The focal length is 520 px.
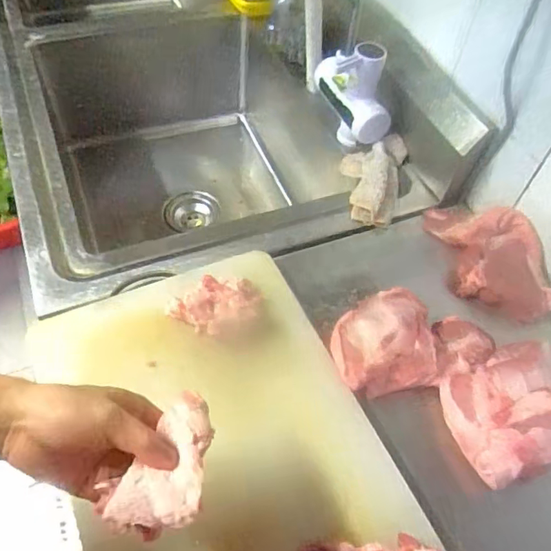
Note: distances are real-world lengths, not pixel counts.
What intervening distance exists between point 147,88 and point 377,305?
87.0cm

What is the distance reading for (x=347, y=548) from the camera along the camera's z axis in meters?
0.44

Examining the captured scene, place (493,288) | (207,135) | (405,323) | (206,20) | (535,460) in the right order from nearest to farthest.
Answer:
(535,460), (405,323), (493,288), (206,20), (207,135)

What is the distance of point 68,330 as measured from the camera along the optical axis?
0.57 m

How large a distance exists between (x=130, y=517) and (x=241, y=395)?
218 millimetres

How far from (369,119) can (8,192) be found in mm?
1157

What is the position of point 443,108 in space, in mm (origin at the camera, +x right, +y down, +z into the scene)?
(216, -214, 665)

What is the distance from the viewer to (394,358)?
0.55 m

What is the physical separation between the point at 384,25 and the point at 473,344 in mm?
420

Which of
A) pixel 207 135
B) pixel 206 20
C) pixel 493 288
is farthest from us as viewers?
pixel 207 135

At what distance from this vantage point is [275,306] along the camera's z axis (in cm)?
58.9

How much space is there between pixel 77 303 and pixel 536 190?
22.39 inches

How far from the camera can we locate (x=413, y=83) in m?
0.71

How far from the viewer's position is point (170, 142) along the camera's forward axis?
1.13 metres

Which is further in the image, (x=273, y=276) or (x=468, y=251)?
(x=468, y=251)

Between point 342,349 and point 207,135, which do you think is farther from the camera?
point 207,135

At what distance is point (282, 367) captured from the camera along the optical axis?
557 millimetres

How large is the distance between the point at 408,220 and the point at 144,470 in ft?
1.62

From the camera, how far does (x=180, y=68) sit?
3.781 ft

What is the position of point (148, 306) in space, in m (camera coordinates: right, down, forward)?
(-0.143, 0.035, 0.580)

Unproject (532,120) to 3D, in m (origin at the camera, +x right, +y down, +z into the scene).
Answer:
(0.300, -0.180, 0.603)

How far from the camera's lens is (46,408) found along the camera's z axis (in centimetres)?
35.6

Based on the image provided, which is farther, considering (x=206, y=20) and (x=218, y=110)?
(x=218, y=110)
